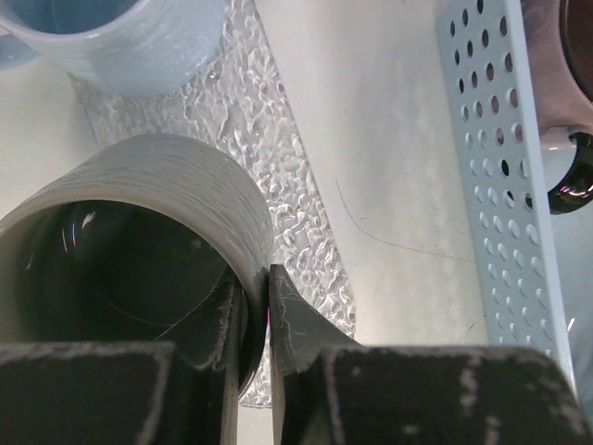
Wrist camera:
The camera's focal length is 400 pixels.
(1) How far is the spot at 365,276 from me, looking through this camera? Measure in meters.
Solution: 0.253 meters from the camera.
(2) How far off is the spot at 75,300 from whoever took this picture? Measure in meters.
Solution: 0.151 meters or so.
(3) how far away is the spot at 577,322 from the camera in this shot
Measure in meters.
Solution: Estimated at 0.263 meters.
(4) In this picture, how far from the camera is the spot at 18,276? Measure in meters.
Solution: I'd say 0.127 meters.
(5) Camera-to-spot at 239,21 range? Measure in meters.
Solution: Approximately 0.229 meters.
(6) Camera distance of the spot at 507,357? Measure in meters.
Solution: The camera is 0.036 meters from the spot at 507,357.
(7) How far is the spot at 7,308 from me, looking through this camera? Measure in meters.
Solution: Estimated at 0.124 meters.
